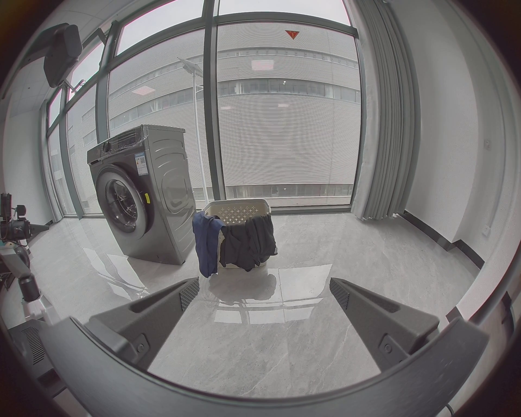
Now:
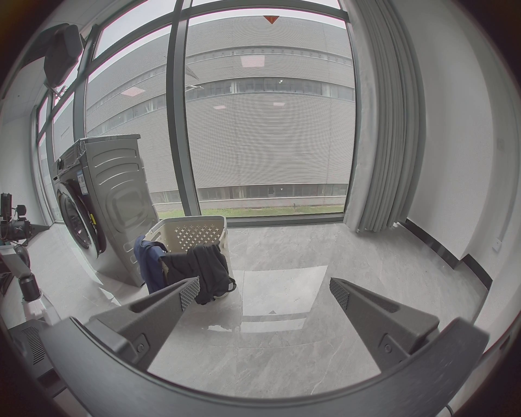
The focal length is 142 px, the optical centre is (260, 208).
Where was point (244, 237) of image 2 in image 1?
hidden
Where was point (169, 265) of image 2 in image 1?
[227, 235]
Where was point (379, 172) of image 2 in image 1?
[379, 169]
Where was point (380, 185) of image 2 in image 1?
[380, 180]
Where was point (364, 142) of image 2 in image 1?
[367, 144]
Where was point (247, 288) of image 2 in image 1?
[280, 259]
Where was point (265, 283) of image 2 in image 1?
[294, 255]
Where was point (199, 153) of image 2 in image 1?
[229, 150]
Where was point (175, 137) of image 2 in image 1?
[212, 135]
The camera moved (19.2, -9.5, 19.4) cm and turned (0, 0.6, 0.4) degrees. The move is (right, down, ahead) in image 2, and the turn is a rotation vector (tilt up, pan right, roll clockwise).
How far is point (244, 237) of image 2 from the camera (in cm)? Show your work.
Same point in image 1: hidden, so can't triangulate
Depth by eye: about 110.7 cm
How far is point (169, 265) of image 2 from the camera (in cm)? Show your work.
Same point in image 1: (227, 235)
Lens distortion: too large to triangulate
Depth by eye: about 46.9 cm
